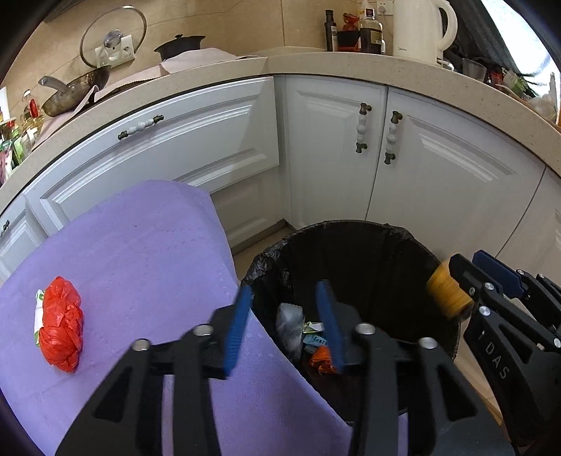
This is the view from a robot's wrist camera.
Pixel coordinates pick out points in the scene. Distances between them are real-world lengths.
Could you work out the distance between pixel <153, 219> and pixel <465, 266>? Roughly 29.9 centimetres.
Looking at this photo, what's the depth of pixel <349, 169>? I'd estimate 51.3 centimetres.
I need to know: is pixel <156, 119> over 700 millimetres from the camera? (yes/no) No
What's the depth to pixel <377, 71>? I'd say 28.3 centimetres.
